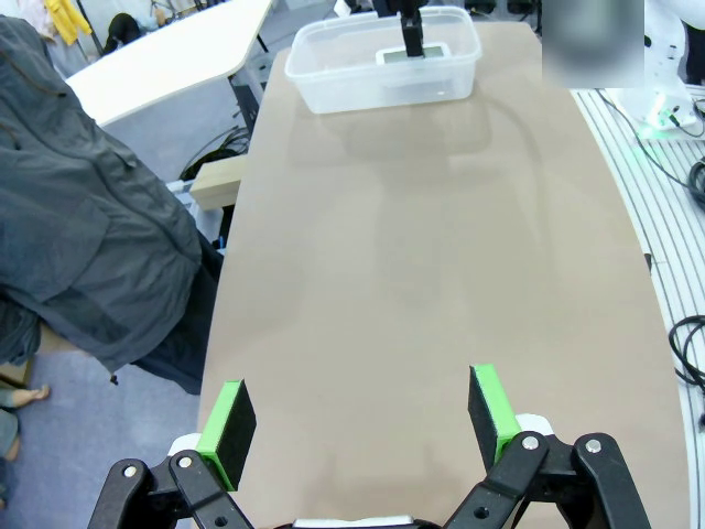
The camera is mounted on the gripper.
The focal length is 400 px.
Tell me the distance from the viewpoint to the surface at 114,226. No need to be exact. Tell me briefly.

From the viewpoint of this photo, the surface at 114,226 is 51 cm away.

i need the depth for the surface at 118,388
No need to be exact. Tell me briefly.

The distance between the lens and the surface at 118,388 is 158 cm.

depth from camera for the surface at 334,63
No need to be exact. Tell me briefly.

The surface at 334,63 sits 76 cm from the camera.

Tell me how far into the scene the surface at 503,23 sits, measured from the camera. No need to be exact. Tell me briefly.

In camera coordinates, the surface at 503,23 has a depth of 75 cm.

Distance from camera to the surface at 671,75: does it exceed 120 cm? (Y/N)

N

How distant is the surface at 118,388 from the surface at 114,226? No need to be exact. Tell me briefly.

A string stretched from the surface at 114,226 to the surface at 118,388 would measure 143 cm.

